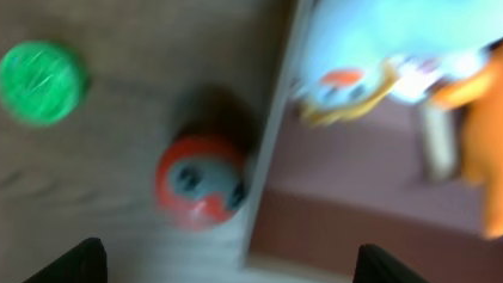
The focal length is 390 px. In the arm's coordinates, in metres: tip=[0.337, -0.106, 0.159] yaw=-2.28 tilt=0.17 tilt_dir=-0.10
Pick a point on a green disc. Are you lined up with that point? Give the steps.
Green disc: at (38, 72)
Spot straight below the gripper: (257, 94)
Gap right in the image ≈ -0.134 m
Gap up in the image ≈ 0.015 m
Image right, in the arm's axes = (cos(yaw), sin(yaw)) = (cos(-2.28), sin(-2.28)) = (-0.651, -0.759)
Image up, in the arm's axes = (-sin(yaw), cos(yaw)) = (0.759, -0.651)
Move = gap right × image right + gap up × image up = -0.134 × (-0.651, -0.759) + 0.015 × (0.759, -0.651) = (0.099, 0.092) m
New position = tip + move = (0.337, -0.106) + (0.099, 0.092) = (0.436, -0.014) m
Length of the move = √(0.099² + 0.092²) = 0.135 m
Lined up (within 0.02 m)? 0.135 ≥ 0.02, so no
